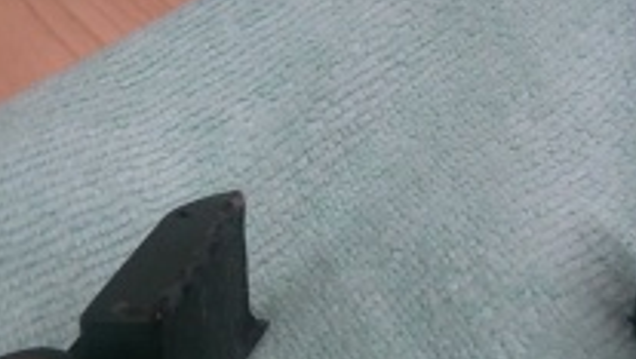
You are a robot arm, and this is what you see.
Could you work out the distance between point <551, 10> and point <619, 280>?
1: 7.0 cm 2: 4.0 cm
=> 1
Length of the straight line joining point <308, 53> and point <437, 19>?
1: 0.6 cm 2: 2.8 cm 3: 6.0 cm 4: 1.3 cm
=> 2
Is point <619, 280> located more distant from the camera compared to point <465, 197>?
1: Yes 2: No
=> 2
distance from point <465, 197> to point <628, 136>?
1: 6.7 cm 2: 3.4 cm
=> 2
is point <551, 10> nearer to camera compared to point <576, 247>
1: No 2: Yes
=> 1
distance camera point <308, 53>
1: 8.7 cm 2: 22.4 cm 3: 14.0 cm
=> 3
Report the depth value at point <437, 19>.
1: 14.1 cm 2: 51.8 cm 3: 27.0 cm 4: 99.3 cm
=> 1
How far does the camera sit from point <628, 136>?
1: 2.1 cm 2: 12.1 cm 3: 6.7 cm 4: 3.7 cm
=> 2
